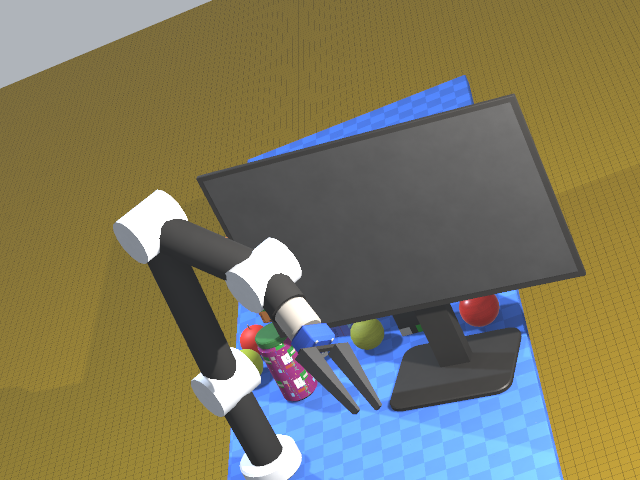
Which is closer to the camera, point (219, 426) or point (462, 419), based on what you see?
point (462, 419)

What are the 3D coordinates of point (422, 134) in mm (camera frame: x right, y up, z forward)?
(157, 162, 2342)

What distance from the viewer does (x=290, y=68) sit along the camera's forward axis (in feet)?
20.185

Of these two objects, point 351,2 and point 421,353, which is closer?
point 421,353

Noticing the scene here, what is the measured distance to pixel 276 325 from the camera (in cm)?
263.3

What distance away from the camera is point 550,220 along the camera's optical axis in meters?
2.379

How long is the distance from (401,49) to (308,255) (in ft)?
11.233

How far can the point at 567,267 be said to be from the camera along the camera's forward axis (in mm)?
2423

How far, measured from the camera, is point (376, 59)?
587.0 cm

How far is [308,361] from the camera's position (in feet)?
7.082

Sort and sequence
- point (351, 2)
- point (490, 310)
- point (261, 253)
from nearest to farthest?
point (261, 253)
point (490, 310)
point (351, 2)

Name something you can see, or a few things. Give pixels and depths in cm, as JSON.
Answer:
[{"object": "monitor", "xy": [412, 234], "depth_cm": 245.5}]

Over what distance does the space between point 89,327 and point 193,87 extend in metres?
1.701

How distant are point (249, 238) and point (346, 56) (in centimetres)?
356.2

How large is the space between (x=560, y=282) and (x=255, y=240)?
174.9 centimetres

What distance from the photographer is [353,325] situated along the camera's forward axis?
275.7cm

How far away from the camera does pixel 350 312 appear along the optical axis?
2.578 metres

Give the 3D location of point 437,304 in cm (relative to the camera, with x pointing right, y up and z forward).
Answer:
(19.4, -10.7, 252.6)
